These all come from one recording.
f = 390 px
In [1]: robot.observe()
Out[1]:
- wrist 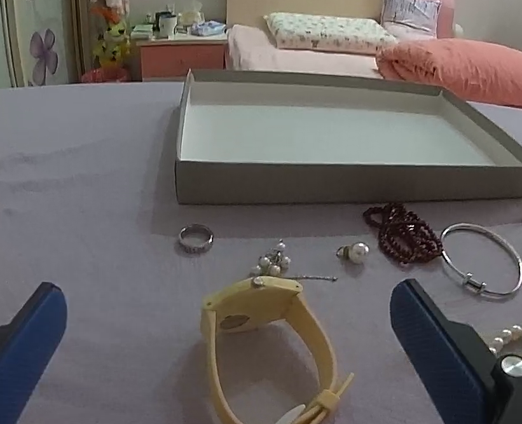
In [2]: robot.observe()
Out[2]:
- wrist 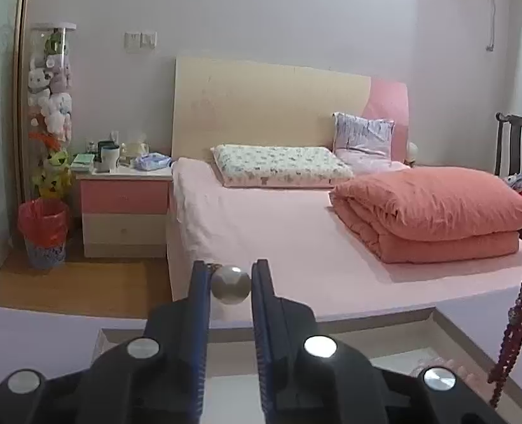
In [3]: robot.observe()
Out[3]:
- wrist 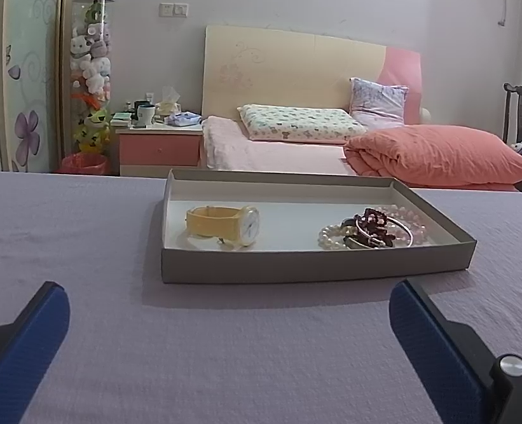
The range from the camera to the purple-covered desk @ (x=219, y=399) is 0.22 metres.
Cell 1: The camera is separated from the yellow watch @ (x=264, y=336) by 0.19 metres.
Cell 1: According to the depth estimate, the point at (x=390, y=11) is 1.98 metres from the camera.
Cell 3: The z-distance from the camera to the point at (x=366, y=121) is 2.21 metres.
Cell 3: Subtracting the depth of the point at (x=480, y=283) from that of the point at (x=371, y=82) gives 1.96 metres.
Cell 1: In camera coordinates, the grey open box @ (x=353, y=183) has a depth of 0.27 metres.
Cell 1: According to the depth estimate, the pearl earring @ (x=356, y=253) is 0.23 metres from the camera.
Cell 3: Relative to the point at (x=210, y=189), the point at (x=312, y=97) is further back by 1.84 metres.
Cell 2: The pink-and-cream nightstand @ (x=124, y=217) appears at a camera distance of 1.81 metres.
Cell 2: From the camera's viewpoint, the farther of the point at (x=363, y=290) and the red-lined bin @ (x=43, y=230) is the red-lined bin @ (x=43, y=230).
